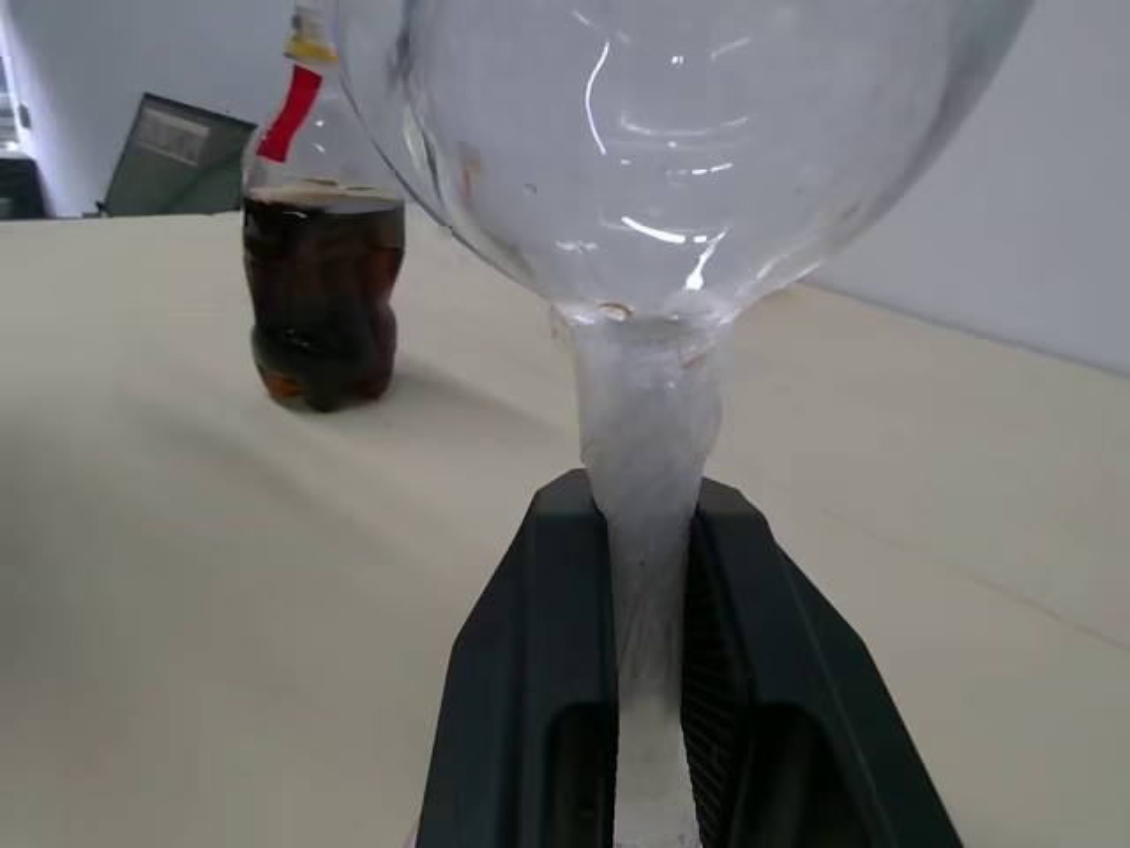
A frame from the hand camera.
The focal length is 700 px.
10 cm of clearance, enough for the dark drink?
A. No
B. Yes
B.
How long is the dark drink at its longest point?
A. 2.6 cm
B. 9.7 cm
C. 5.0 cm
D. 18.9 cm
B.
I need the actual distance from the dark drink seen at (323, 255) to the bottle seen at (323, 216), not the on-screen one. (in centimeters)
1.6 cm.
